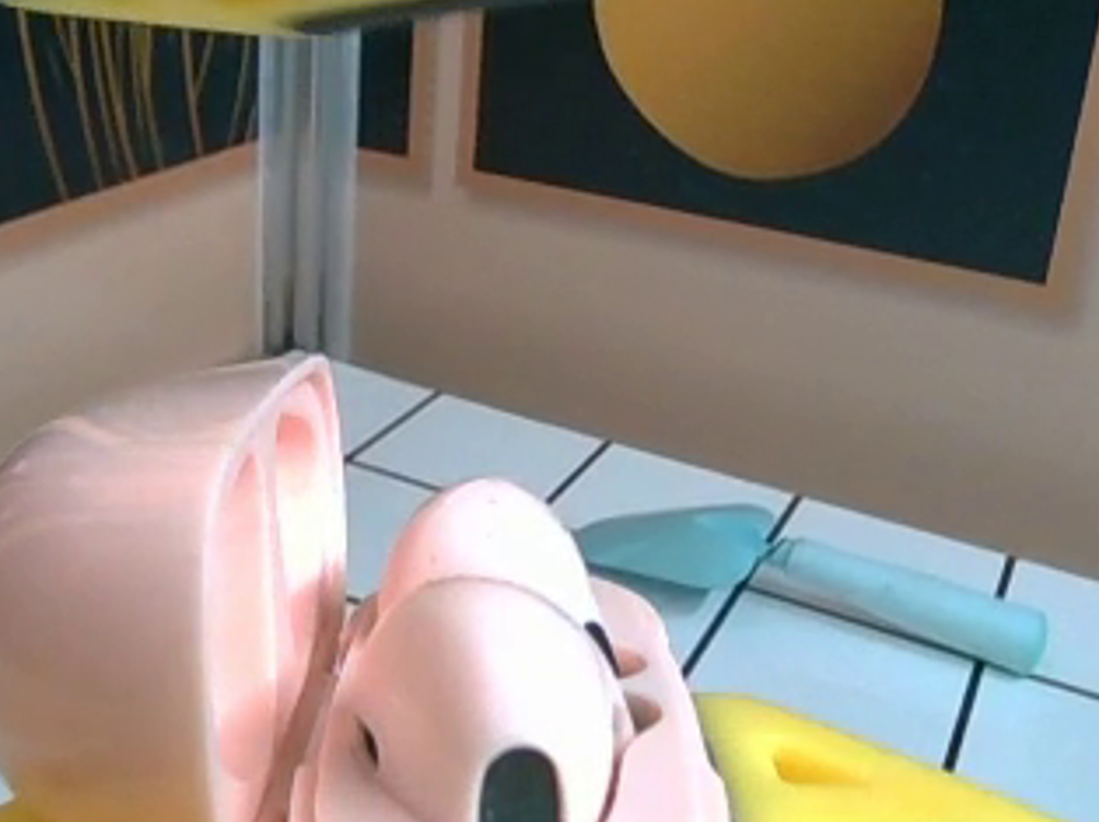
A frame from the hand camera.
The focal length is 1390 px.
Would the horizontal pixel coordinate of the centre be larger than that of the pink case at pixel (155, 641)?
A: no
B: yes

B

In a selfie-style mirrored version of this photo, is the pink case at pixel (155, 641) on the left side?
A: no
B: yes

A

